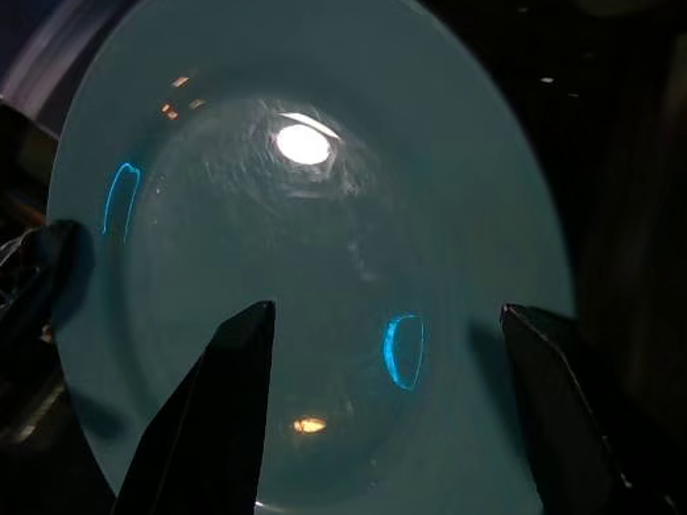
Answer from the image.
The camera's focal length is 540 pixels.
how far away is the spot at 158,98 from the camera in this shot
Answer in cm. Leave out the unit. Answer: 18.4
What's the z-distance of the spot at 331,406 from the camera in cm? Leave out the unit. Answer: 16.2
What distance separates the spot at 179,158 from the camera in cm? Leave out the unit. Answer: 19.2
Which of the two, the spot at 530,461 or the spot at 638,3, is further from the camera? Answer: spot at 638,3
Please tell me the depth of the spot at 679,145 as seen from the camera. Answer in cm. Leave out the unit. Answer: 26.0
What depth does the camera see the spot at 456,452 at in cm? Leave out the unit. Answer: 13.6
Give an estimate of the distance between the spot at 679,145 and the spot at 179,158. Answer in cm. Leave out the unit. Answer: 23.8
